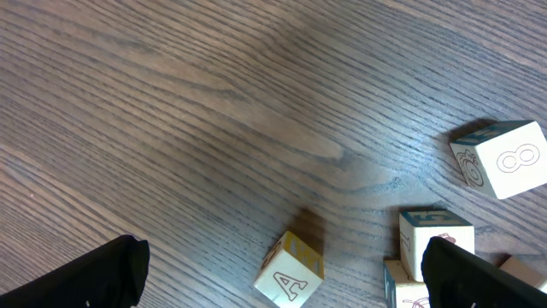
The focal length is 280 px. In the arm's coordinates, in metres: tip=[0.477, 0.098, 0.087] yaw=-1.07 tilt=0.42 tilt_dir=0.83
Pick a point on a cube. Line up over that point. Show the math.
Cube: at (500, 154)
Where the gripper would land: (293, 197)
Error right in the picture ≈ 0.105 m
Error up in the picture ≈ 0.031 m
Picture right, in the arm's axes = (cos(yaw), sin(yaw)) = (cos(-1.07), sin(-1.07)) = (0.480, -0.877)
Picture up, in the arm's axes = (-sin(yaw), cos(yaw)) = (0.877, 0.480)
Move = error right * picture right + error up * picture up = 0.105 * (0.480, -0.877) + 0.031 * (0.877, 0.480) = (0.078, -0.077) m
New position = tip + move = (0.477, 0.098) + (0.078, -0.077) = (0.555, 0.021) m
Distance to move = sqrt(0.078^2 + (-0.077)^2) = 0.110 m
Lined up to begin with (within 0.02 m)? 0.110 >= 0.02, so no
